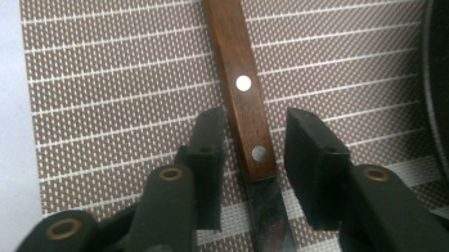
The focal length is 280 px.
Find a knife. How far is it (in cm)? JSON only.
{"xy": [230, 43], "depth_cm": 11.1}
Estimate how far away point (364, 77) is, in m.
0.13
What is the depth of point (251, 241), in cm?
10.7
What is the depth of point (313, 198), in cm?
7.4
